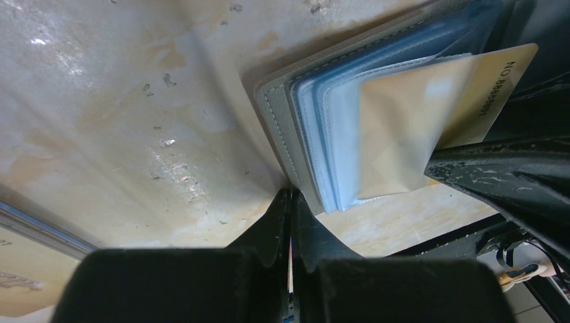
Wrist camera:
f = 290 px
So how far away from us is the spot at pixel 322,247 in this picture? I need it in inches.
About 3.1 inches.

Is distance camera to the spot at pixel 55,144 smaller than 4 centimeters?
No.

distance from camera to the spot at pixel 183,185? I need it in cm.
About 12.1 centimeters.

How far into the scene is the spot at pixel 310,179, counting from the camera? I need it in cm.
About 13.2 centimeters.

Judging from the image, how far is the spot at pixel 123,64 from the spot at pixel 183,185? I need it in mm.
About 57 millimeters.

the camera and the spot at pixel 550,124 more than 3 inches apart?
Yes.

